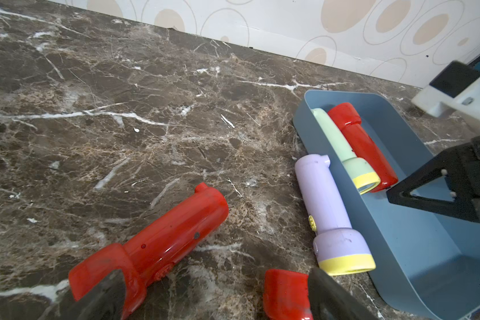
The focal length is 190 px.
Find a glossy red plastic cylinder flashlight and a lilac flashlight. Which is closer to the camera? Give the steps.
Glossy red plastic cylinder flashlight: at (343, 113), depth ≈ 27.8 cm
Lilac flashlight: at (341, 249), depth ≈ 17.3 cm
Comparison: 17.3 < 27.8
Closer: lilac flashlight
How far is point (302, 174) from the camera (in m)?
0.23
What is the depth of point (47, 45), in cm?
25.1
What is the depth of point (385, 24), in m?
0.41
